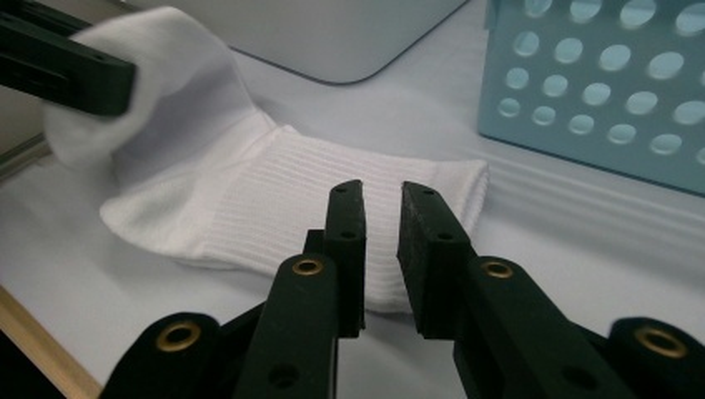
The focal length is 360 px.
Question: Compute the norm of the vector from point (x=83, y=190) to the cuff @ (x=391, y=195).
A. 57 mm
B. 165 mm
C. 116 mm
D. 82 mm
Answer: B

Question: Which of these is closer to the viewer: point (x=117, y=190) or the cuff @ (x=391, y=195)?
A. the cuff @ (x=391, y=195)
B. point (x=117, y=190)
Answer: A

Question: which is nearer, point (x=617, y=60) or point (x=223, y=170)
A. point (x=617, y=60)
B. point (x=223, y=170)
Answer: A

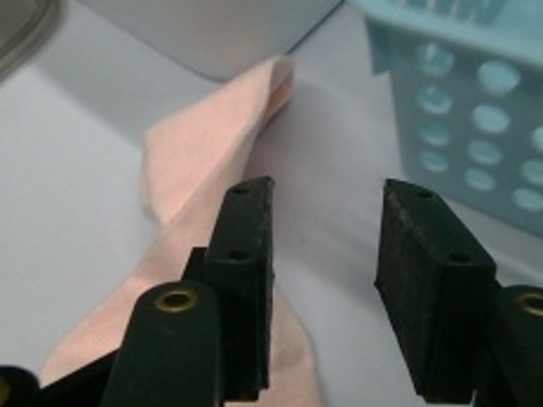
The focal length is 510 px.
Question: Compute the norm of the vector from point (x=153, y=48) to the pink cloth @ (x=198, y=170).
A. 100 mm
B. 197 mm
C. 386 mm
Answer: A

Question: Which of these is closer to the viewer: point (x=280, y=3) or point (x=412, y=83)?
A. point (x=280, y=3)
B. point (x=412, y=83)
Answer: B

Question: which is nearer, point (x=153, y=48) or the pink cloth @ (x=198, y=170)
A. point (x=153, y=48)
B. the pink cloth @ (x=198, y=170)
Answer: B

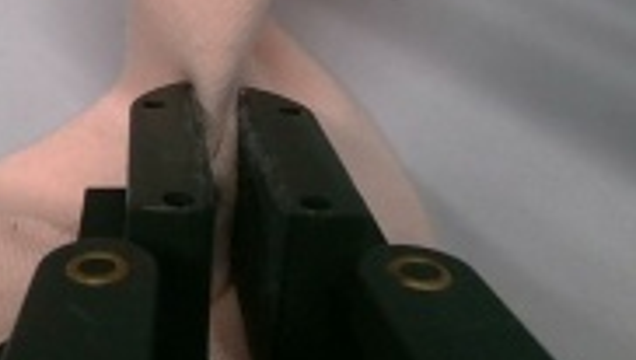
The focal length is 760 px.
Question: Compute the norm of the vector from point (x=602, y=288) to point (x=33, y=15).
A. 41 mm
B. 64 mm
C. 151 mm
D. 98 mm
Answer: D

Question: Which of these is closer to the viewer: point (x=138, y=277) or point (x=33, y=15)?
A. point (x=138, y=277)
B. point (x=33, y=15)
Answer: A

Question: which is nearer, point (x=557, y=19) or point (x=145, y=274)
A. point (x=145, y=274)
B. point (x=557, y=19)
Answer: A

